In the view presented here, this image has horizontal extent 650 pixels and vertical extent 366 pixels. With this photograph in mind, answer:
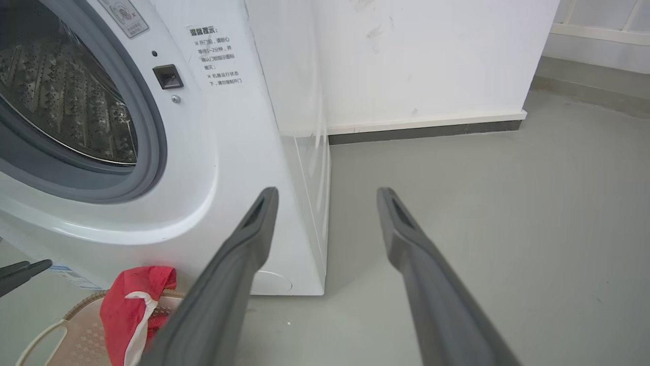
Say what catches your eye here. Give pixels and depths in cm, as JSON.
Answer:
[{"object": "white wall", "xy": [431, 61], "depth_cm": 75.2}]

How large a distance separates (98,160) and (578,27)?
66.93 inches

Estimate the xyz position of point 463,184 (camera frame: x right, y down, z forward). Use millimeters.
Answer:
(415, 13, 733)

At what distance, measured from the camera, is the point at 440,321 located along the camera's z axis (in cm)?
6.2

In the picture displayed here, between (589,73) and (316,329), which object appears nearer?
(316,329)

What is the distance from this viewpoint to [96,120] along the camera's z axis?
59.5 cm

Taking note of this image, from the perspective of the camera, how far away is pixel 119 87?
25.0 centimetres

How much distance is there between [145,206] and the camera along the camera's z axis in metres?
0.38

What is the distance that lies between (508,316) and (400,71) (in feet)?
2.27

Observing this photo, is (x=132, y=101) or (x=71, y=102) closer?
(x=132, y=101)

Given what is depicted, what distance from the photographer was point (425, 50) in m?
0.73

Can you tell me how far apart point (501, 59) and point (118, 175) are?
3.253 ft

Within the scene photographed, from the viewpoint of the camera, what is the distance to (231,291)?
6.6cm

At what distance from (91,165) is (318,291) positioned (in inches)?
18.79

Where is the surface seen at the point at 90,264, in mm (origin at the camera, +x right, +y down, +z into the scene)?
(-469, 171, 488)

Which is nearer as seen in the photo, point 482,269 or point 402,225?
point 402,225

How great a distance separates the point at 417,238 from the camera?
8.4 cm

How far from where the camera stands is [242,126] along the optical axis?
25.4cm
